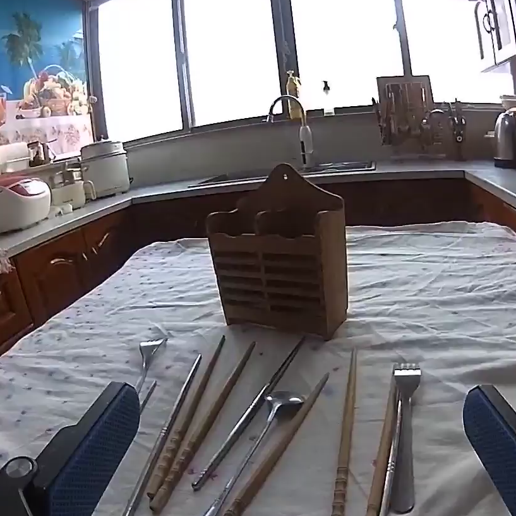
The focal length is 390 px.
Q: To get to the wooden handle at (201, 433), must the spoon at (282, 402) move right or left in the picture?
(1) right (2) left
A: (2) left
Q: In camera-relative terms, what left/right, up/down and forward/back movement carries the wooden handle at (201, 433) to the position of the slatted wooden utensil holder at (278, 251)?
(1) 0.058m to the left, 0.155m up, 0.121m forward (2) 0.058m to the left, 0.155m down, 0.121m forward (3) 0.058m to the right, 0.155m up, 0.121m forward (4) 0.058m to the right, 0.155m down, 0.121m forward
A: (3) 0.058m to the right, 0.155m up, 0.121m forward
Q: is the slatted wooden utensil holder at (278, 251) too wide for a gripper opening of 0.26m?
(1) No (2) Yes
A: (1) No
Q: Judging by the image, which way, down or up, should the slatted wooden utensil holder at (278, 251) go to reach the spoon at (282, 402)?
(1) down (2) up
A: (1) down
